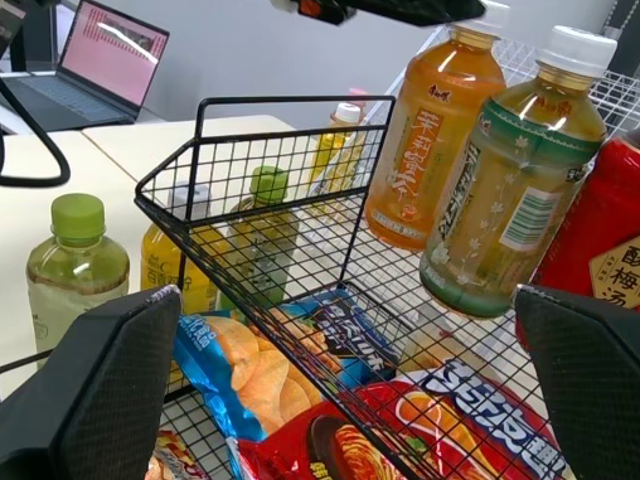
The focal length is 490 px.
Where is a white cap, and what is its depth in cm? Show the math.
Pixel: (580, 52)
Edges: (550, 43), (610, 61)
Size in pixels = sqrt((610 - 550)^2 + (61 - 43)^2) = 63 px
True size: about 2.5 cm
Depth = focal length * true size / size in pixels = 490 * 2.5 / 63 = 19.4 cm
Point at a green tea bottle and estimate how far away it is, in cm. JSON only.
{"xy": [78, 266], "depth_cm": 30.7}
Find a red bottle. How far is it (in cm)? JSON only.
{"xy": [633, 243], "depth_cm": 21.2}
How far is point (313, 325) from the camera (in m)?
0.39
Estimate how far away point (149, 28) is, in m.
1.08
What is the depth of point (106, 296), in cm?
31.9
